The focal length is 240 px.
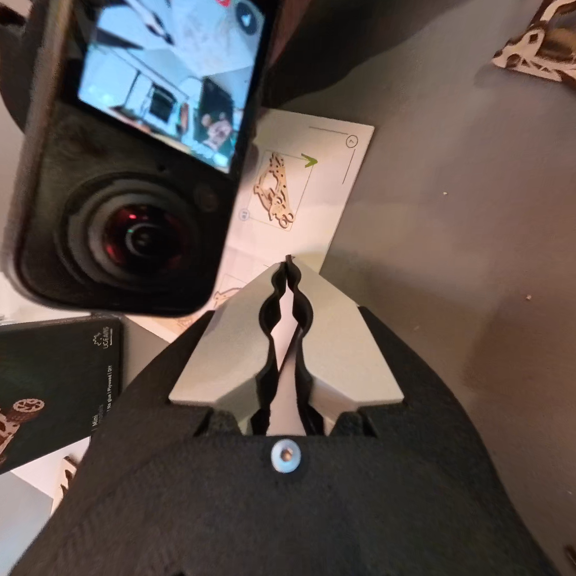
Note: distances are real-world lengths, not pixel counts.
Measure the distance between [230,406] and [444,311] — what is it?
4.58 inches

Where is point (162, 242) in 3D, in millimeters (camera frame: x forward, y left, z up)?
(57, 30, 11)

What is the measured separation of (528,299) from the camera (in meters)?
0.114

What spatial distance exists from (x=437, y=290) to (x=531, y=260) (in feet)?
0.133

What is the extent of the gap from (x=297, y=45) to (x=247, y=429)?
24.0cm

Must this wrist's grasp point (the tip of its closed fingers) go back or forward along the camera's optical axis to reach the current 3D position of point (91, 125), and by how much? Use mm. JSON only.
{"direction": "back", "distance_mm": 106}

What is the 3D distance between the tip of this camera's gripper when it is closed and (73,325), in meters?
0.159

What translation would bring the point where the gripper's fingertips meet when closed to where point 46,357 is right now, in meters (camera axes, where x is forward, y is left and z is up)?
(0.010, 0.161, -0.062)

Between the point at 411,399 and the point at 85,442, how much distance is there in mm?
302

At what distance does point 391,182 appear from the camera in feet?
0.427

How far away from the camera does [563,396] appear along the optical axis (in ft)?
0.368

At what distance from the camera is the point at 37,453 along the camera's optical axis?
6.47 inches

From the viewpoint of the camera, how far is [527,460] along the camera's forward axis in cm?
11.8

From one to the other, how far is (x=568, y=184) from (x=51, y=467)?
45.7 centimetres

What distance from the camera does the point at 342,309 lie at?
94mm

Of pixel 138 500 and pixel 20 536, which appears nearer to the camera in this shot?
pixel 138 500

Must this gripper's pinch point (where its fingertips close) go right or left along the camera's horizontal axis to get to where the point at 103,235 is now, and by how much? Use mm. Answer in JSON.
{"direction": "left", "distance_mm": 38}

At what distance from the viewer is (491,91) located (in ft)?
0.371

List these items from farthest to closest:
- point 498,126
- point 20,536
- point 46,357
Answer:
1. point 20,536
2. point 46,357
3. point 498,126

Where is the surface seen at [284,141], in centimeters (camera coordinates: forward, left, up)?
(14.7, 0.2, 8.9)

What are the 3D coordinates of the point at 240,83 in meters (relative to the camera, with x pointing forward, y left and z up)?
(0.061, 0.012, 0.052)

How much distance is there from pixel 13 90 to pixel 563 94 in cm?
21.5

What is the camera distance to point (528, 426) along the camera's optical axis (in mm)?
117

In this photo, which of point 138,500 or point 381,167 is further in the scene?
point 381,167

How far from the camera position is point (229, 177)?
64mm

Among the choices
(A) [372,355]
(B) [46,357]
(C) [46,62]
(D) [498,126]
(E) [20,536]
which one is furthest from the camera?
(E) [20,536]

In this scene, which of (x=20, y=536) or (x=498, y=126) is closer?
(x=498, y=126)
